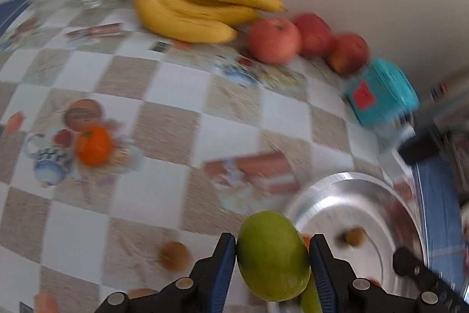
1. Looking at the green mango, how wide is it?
3.5 centimeters
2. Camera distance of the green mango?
10.7 centimeters
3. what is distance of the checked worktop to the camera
22.4 centimeters
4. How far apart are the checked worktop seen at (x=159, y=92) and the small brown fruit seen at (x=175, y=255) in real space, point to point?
17.2 centimeters
